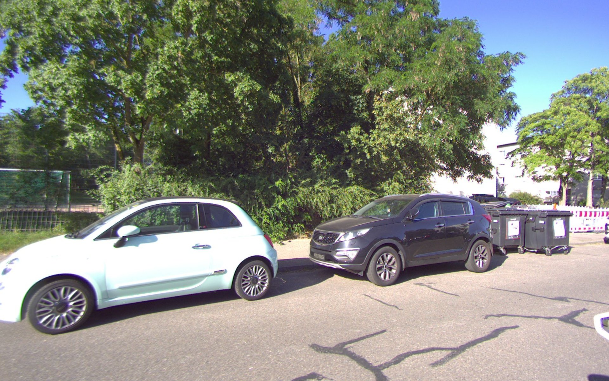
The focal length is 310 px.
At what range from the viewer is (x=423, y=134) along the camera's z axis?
35.5 feet

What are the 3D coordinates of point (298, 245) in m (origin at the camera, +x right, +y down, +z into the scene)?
(-0.24, 1.42, 8.72)

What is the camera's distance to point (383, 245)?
18.1ft

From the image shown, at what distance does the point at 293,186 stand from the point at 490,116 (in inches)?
269

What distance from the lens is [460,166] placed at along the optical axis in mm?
14107

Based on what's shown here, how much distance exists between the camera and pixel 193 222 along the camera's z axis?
14.2 feet

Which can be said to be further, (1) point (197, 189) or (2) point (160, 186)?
(1) point (197, 189)

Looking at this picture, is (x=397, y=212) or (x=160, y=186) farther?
(x=160, y=186)

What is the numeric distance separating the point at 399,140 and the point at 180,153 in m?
9.88

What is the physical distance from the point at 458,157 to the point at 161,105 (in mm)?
10668

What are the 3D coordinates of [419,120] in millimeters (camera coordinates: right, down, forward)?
(4172, -2571, 11554)

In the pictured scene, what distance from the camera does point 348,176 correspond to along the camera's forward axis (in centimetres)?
1141

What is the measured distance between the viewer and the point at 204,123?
26.4 ft

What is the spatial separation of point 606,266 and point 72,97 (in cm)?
1206

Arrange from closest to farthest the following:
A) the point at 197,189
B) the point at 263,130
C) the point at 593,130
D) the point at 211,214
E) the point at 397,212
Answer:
the point at 211,214 → the point at 397,212 → the point at 197,189 → the point at 263,130 → the point at 593,130

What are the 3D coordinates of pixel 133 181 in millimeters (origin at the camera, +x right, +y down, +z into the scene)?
(-4748, -299, 8545)

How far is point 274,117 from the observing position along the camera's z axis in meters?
9.75

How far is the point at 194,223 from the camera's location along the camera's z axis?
14.2 feet

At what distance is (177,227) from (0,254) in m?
5.37

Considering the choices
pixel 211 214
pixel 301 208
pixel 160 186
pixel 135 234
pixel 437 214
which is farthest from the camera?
pixel 301 208

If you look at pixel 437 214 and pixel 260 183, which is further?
pixel 260 183

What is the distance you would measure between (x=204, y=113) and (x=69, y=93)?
8.84ft

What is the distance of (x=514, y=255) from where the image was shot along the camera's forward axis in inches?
340
